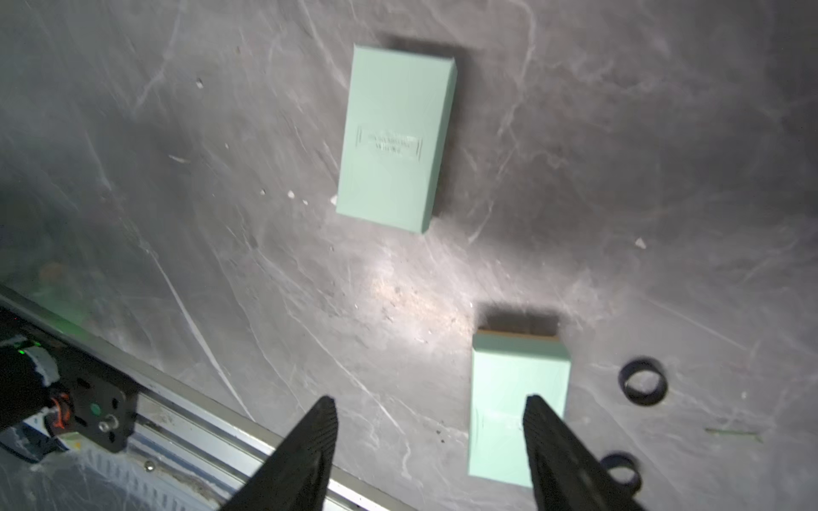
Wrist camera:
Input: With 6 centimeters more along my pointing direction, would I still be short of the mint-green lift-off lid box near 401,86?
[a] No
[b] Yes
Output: b
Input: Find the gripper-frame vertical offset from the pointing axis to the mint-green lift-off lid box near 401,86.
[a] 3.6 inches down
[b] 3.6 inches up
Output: b
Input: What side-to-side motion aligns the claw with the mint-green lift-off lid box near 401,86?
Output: 0.4 inches to the left.
